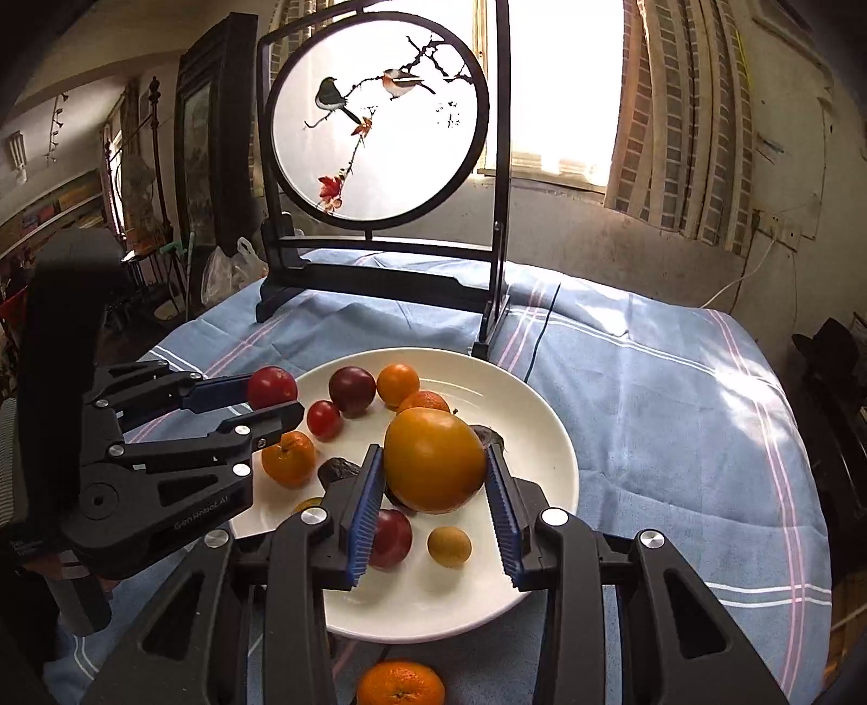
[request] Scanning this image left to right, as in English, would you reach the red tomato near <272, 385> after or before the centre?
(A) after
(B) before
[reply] B
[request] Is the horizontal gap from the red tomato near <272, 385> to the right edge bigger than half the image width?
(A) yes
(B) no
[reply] A
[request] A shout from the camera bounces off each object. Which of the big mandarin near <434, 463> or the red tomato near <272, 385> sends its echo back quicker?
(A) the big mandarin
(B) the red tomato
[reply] A
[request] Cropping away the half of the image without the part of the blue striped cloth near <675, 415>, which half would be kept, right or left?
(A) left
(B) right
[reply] B
